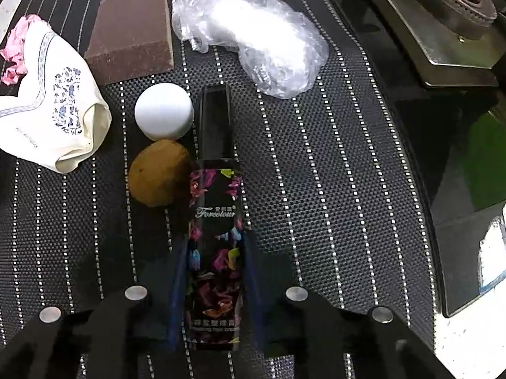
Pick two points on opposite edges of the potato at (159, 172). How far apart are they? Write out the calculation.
True size ≈ 3.4 cm
Endpoints: (156, 206), (163, 139)
Apparent size = √((163 - 156)² + (206 - 139)²) = 67 px
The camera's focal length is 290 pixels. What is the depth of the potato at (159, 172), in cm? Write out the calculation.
Depth = focal length × true size / apparent size = 290 × 3.4 / 67 = 14.7 cm
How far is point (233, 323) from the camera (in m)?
0.099
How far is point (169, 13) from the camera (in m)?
0.158
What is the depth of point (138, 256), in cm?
13.6
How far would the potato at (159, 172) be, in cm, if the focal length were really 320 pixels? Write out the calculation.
Depth = focal length × true size / apparent size = 320 × 3.4 / 67 = 16.2 cm
